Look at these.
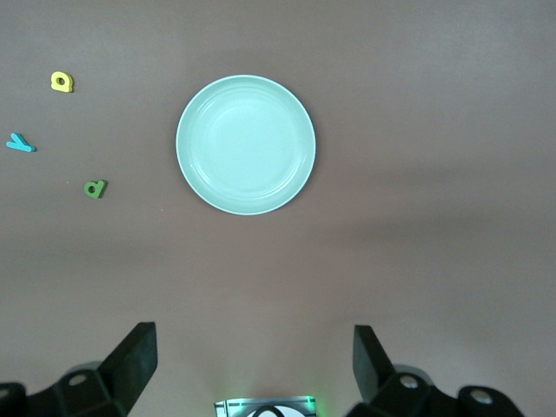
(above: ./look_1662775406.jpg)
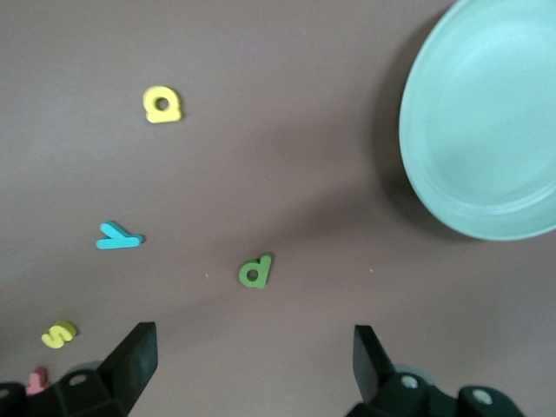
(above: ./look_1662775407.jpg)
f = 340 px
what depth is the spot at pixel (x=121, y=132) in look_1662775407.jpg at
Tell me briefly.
25.8 cm from the camera.
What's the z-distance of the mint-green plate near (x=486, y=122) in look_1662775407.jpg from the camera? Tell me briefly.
Roughly 26.9 cm.
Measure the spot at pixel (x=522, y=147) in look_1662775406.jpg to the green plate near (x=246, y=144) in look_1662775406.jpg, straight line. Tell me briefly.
Straight line: 42.3 cm.
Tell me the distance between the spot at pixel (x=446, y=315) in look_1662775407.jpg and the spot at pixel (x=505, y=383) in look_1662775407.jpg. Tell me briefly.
Around 11.7 cm, point to point.
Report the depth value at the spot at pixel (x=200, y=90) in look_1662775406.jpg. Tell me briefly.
About 48.0 cm.
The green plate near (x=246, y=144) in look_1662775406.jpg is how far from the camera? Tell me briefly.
49.8 cm or so.
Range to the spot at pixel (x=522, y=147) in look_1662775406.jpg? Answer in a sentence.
I'd say 51.2 cm.
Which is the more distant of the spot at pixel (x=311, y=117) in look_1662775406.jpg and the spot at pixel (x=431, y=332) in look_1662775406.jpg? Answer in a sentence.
It would be the spot at pixel (x=431, y=332) in look_1662775406.jpg.
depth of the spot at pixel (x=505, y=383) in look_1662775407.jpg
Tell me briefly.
About 35.5 cm.
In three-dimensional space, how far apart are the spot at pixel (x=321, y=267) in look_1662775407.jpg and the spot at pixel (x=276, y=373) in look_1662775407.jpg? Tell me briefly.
About 12.4 cm.
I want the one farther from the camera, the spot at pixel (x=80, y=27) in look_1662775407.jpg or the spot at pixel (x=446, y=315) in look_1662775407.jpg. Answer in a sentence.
The spot at pixel (x=446, y=315) in look_1662775407.jpg is the more distant one.
